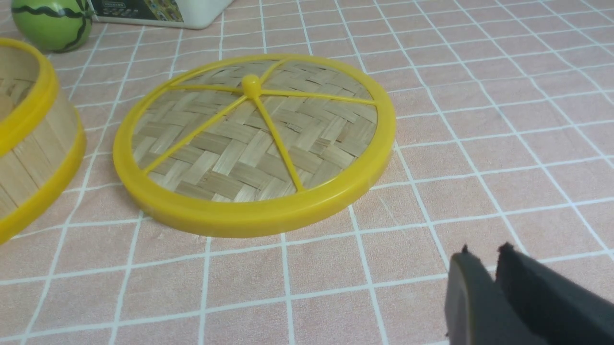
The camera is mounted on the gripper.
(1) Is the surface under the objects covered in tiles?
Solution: Yes, it is tiled.
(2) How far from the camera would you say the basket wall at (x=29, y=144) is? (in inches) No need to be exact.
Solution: 12
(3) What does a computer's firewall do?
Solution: It monitors network traffic and blocks connections that break its security rules.
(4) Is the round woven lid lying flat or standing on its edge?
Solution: Lying flat.
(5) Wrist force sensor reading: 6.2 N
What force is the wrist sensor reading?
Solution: 6.2 N.
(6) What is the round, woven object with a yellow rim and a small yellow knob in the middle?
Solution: It looks like the lid of a woven steamer basket.
